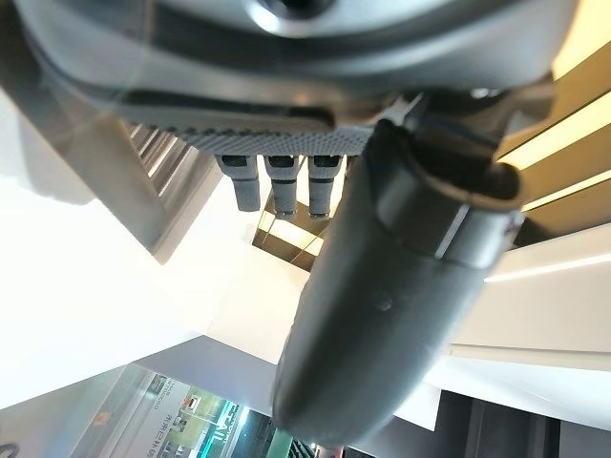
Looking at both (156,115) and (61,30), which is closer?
(61,30)

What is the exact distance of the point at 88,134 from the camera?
0.103 metres

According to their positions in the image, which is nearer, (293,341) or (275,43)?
(275,43)

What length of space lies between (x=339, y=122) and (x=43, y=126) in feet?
0.280

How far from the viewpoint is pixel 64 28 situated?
45 mm

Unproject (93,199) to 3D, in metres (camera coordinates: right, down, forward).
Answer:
(-0.089, -0.017, 0.115)

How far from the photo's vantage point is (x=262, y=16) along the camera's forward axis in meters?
0.044

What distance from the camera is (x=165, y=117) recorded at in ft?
0.219

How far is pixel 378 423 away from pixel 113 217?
13.9 cm

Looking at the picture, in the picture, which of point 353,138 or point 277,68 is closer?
point 277,68

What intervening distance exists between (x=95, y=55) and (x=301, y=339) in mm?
75

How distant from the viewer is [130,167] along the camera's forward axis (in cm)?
14.2

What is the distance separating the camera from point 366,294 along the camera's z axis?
0.063 metres

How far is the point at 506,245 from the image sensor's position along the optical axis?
0.185 feet

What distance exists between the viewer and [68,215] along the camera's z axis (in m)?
0.101

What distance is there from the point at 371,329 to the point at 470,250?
27 millimetres

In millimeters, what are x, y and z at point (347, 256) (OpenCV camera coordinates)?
(6, 3, 63)

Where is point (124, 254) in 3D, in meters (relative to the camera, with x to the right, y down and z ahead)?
(-0.102, 0.006, 0.152)

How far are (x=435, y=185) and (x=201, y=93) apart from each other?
50 mm

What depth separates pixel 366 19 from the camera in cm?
4.3

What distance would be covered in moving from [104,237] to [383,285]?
130 millimetres
